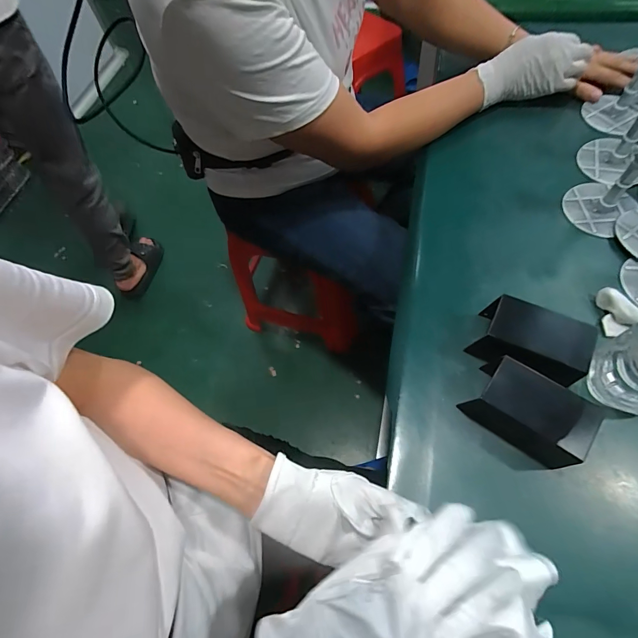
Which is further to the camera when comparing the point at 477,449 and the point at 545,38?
the point at 545,38

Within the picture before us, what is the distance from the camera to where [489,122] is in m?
0.600

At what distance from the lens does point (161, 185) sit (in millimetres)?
1716

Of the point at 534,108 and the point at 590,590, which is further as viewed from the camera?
the point at 534,108

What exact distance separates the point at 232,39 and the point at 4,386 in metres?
0.378

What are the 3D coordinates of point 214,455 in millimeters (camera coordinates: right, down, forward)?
(-95, 124, 331)

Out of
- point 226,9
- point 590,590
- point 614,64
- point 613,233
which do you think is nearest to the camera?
point 590,590

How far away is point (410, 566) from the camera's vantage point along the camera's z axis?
271 millimetres

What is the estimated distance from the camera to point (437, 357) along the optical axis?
0.427 metres

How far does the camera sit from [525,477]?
0.360 m

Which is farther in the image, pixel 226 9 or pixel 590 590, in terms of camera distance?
pixel 226 9

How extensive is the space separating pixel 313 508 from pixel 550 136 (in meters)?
0.633

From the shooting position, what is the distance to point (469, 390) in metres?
0.402

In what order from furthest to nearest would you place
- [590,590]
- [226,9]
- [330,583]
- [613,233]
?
[613,233] > [226,9] > [590,590] > [330,583]

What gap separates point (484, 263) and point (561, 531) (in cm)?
30.4

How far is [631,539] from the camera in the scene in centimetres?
33.7

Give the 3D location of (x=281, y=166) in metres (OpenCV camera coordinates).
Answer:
(-0.068, -0.278, 0.669)

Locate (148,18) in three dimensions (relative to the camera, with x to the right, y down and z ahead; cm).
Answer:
(-18.5, -32.7, 39.9)

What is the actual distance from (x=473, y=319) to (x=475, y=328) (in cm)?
1.3

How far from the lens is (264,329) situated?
4.216 ft

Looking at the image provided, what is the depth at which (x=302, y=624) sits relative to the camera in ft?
0.870

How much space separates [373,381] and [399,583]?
3.027 feet

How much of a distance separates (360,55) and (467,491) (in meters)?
1.312
